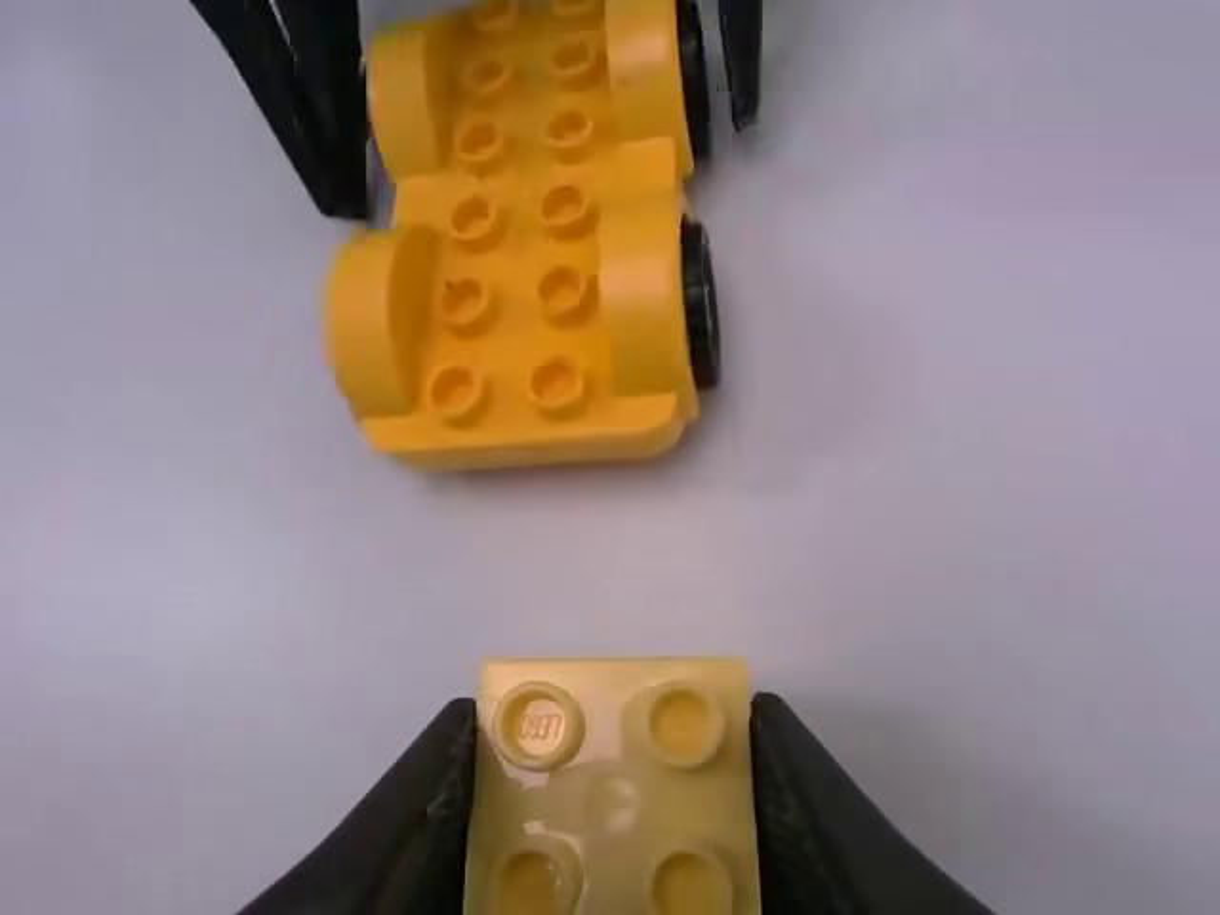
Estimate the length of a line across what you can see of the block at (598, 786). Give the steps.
Actual size ~ 3.1 cm
Opposite edges: (475, 786), (753, 786)
Size in pixels = 753 - 475 = 278 px
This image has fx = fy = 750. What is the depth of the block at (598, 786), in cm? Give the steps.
Distance = focal length * actual size / size in pixels = 750 * 3.1 / 278 = 8.4 cm
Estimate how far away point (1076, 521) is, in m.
0.11
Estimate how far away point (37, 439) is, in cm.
16.1
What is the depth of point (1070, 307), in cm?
12.0
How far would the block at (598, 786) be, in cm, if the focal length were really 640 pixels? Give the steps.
Distance = focal length * actual size / size in pixels = 640 * 3.1 / 278 = 7.1 cm
